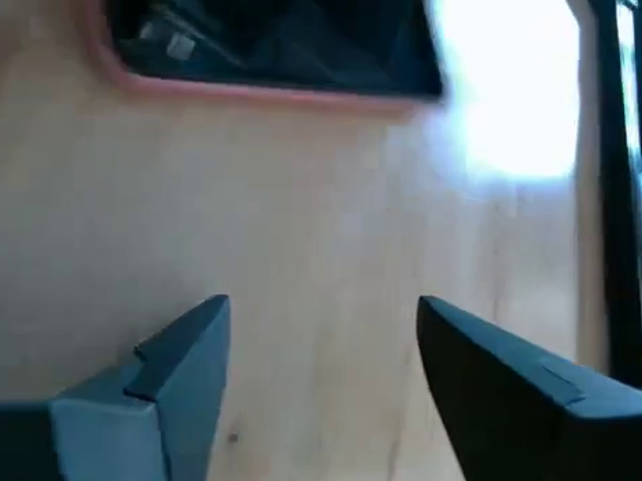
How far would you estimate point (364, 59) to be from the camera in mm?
169

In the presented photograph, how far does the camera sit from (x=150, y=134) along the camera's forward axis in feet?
0.345

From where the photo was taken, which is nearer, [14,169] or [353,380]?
[14,169]

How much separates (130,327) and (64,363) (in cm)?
1.5

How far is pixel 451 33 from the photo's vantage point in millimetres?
224

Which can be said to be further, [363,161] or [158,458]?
[363,161]

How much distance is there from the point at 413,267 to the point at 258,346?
0.079 meters

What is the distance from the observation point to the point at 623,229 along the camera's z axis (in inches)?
14.46

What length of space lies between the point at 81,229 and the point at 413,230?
0.124 m

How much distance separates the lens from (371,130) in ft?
0.550

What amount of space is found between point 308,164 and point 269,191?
0.065ft

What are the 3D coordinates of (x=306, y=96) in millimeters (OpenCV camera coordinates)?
(-5, -47, 145)

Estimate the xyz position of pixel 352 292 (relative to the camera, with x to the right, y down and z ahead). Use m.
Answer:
(0.010, 0.017, 0.149)

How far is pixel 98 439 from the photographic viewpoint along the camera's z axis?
0.045m

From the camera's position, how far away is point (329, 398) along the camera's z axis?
5.33 inches

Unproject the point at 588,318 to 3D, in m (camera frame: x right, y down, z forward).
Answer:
(0.182, 0.053, 0.311)

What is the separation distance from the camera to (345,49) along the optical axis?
162 millimetres

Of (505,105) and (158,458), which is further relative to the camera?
(505,105)

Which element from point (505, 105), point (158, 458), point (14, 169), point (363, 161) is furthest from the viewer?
point (505, 105)

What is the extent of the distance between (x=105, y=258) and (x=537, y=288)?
237 millimetres

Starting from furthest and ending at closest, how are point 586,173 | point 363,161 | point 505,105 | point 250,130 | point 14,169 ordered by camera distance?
point 586,173 → point 505,105 → point 363,161 → point 250,130 → point 14,169

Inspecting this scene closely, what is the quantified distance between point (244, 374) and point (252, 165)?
58 millimetres

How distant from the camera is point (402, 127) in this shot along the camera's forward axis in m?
0.183
